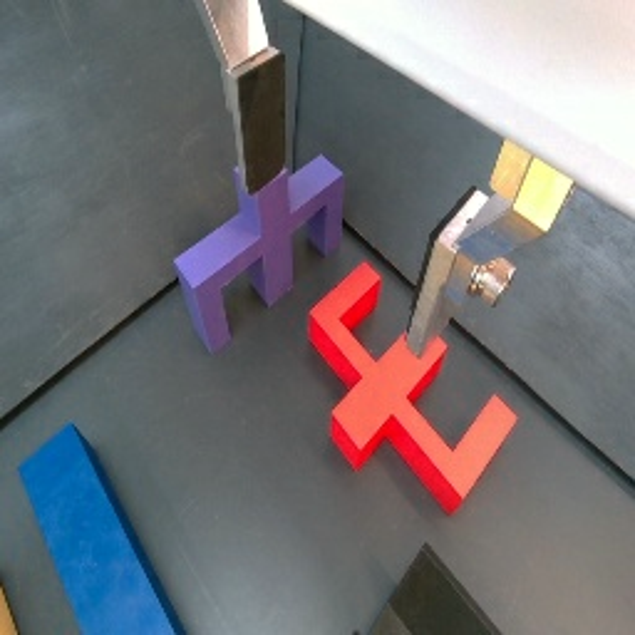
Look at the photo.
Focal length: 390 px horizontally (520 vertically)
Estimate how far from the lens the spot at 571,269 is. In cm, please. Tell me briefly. The depth at the spot at 571,269 is 29.8 centimetres.
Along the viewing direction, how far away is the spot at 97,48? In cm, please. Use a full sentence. The distance from the camera to the spot at 97,48 is 32.5 centimetres.
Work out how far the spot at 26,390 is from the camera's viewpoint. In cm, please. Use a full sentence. The spot at 26,390 appears at a camera distance of 31.1 centimetres.
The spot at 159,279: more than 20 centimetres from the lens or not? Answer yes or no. Yes
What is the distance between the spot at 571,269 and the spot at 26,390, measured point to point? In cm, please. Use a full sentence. The real-world distance between the spot at 571,269 and the spot at 26,390 is approximately 43.8 centimetres.
